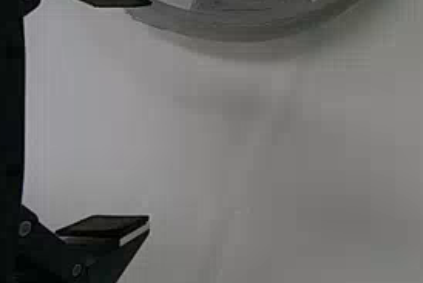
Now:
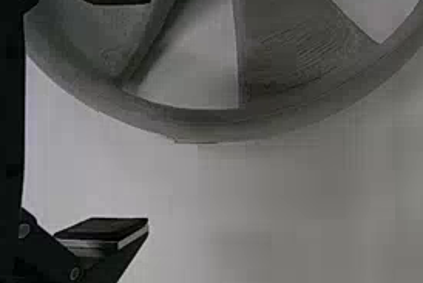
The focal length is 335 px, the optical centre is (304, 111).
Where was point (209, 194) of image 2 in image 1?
[147, 68]
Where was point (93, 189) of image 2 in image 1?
[49, 32]
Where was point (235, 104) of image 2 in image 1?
[187, 6]
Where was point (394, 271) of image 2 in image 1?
[264, 162]
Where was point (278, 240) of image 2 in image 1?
[190, 117]
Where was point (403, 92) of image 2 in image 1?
[317, 44]
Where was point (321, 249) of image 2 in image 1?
[219, 133]
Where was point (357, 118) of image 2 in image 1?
[277, 50]
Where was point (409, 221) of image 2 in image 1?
[286, 134]
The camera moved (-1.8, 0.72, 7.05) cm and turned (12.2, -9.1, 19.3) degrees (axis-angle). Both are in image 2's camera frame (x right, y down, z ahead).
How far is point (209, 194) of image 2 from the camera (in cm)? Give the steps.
Same point in image 1: (147, 68)
Lens distortion: small
Corrected for the turn = (147, 68) rotated by (-12.2, 9.1, -19.3) degrees = (212, 182)
Parallax in y = 182 - 194 = -12 px
Pixels from centre = 182 - 111 = 71 px
Depth = (focal length * move down - pixels from centre * move ahead) / parallax = (335 * 0.72 - 71 * 7.05) / (-12) = (241.2 - 500.55) / (-12) = -259.35 / (-12) = 21.6 cm
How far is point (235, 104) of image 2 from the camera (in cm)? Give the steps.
Same point in image 1: (187, 6)
Lens distortion: small
Corrected for the turn = (187, 6) rotated by (-12.2, 9.1, -19.3) degrees = (232, 114)
Parallax in y = 114 - 104 = 10 px
Pixels from centre = 114 - 111 = 3 px
Depth = (focal length * move down - pixels from centre * move ahead) / parallax = (335 * 0.72 - 3 * 7.05) / 10 = (241.2 - 21.15) / 10 = 220.05 / 10 = 22.0 cm
